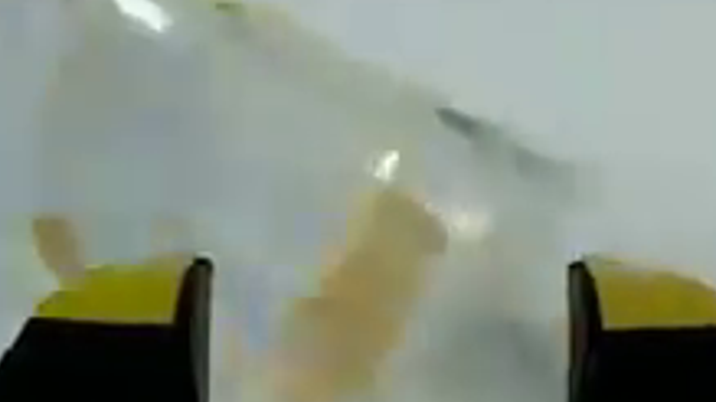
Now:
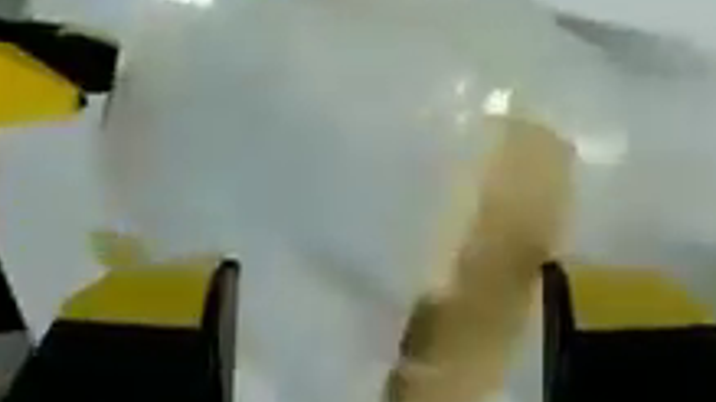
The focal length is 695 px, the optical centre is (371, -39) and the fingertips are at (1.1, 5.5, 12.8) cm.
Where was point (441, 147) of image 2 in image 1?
[337, 197]
